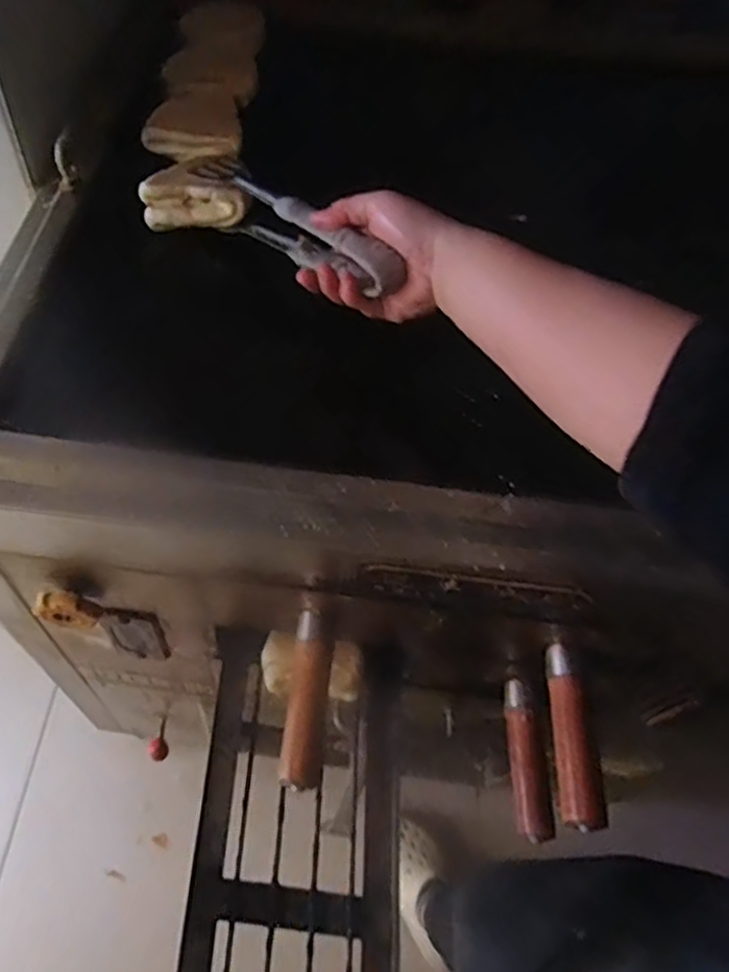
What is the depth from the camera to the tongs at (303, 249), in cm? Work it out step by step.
Edges: (193, 172), (402, 287)
Actual span across the view ≈ 19.5 cm
Apparent span = √((402 − 193)² + (287 − 172)²) = 239 px
Focal length ≈ 680 px
Distance = focal length × actual span ÷ apparent span = 680 × 19.5 ÷ 239 = 55.5 cm
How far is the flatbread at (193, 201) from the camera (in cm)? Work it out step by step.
Edges: (140, 201), (248, 198)
Actual span across the view ≈ 9.7 cm
Apparent span = √((248 − 140)² + (201 − 198)²) = 108 px
Distance = focal length × actual span ÷ apparent span = 680 × 9.7 ÷ 108 = 61.1 cm
